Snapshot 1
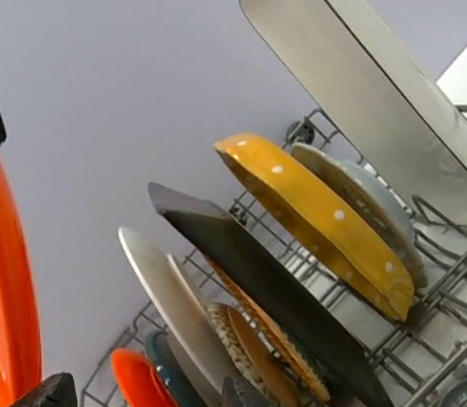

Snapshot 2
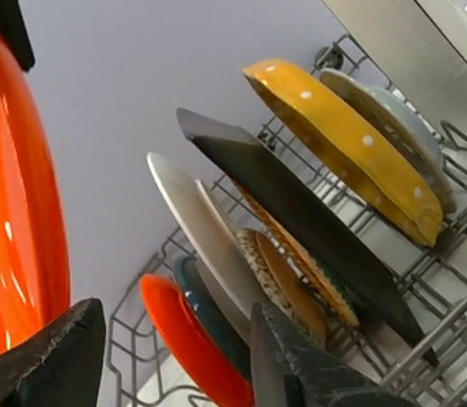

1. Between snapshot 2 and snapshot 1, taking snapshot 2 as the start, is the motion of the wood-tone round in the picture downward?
yes
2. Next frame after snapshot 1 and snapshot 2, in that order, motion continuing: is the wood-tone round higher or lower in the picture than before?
higher
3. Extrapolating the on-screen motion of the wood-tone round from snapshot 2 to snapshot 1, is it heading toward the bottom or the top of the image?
the bottom
